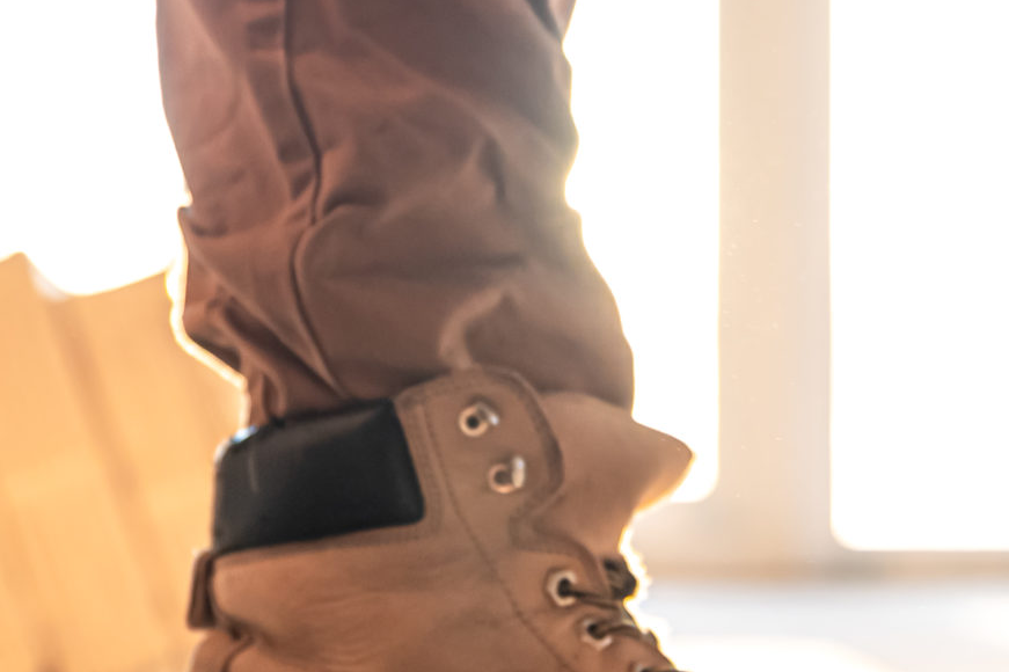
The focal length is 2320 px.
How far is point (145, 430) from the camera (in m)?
2.234
